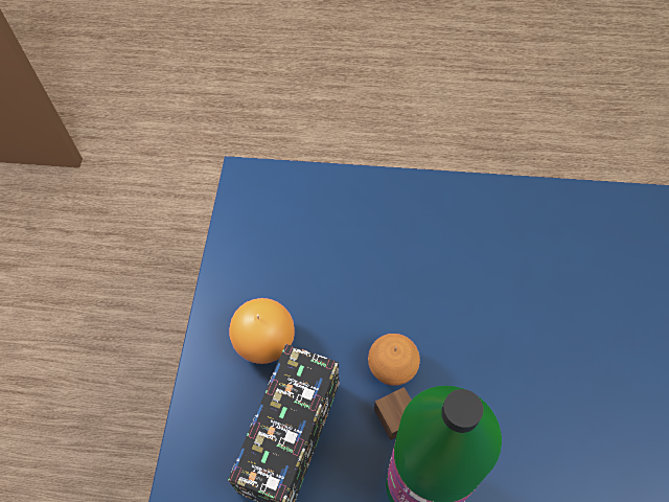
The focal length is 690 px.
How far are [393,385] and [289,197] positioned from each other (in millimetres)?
324

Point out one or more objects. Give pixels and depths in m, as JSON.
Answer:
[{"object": "block", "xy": [392, 410], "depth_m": 0.812}, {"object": "bottle", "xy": [442, 447], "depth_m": 0.558}, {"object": "box", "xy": [285, 427], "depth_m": 0.756}]

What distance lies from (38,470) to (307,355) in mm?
1060

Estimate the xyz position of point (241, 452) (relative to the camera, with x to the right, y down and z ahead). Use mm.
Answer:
(-101, 219, 743)

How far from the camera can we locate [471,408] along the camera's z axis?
53.2 cm

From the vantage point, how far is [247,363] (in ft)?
2.885

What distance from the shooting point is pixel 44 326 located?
1720 mm

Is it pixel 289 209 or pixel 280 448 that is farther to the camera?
pixel 289 209

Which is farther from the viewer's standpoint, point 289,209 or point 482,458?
point 289,209

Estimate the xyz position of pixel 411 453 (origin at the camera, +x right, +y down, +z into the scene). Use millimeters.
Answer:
(65, 172, 585)

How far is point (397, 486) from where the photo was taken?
69.6 cm

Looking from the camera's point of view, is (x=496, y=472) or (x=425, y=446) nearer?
(x=425, y=446)

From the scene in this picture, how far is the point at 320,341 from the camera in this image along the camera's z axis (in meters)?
0.893

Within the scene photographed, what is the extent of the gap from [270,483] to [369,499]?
0.135 meters

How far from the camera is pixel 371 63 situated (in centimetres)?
214.5

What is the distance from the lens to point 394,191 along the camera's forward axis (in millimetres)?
1007

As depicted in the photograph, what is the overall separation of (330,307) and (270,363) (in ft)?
0.361

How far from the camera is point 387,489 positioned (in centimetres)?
78.7
